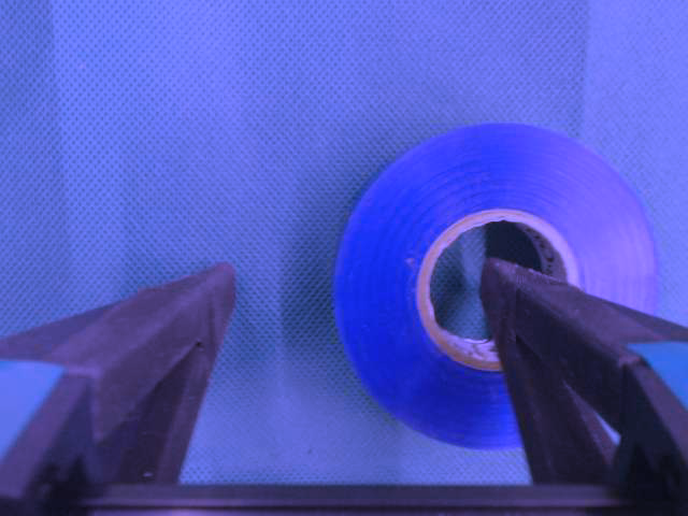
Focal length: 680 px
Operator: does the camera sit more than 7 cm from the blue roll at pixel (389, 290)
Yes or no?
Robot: Yes
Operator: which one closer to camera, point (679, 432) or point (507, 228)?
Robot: Point (679, 432)
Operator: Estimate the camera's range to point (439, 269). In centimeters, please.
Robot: 16.6 cm
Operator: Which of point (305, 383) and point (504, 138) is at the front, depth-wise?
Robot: Point (504, 138)
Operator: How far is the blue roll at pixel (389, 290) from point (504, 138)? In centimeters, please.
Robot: 4.1 cm
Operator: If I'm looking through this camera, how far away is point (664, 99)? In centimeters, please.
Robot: 16.5 cm
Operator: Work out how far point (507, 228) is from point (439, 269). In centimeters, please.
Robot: 2.0 cm
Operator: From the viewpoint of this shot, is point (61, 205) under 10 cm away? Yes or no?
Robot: No
